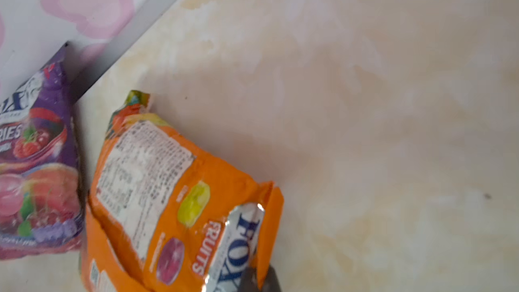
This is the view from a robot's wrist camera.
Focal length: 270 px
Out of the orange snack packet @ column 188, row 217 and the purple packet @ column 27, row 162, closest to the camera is the orange snack packet.
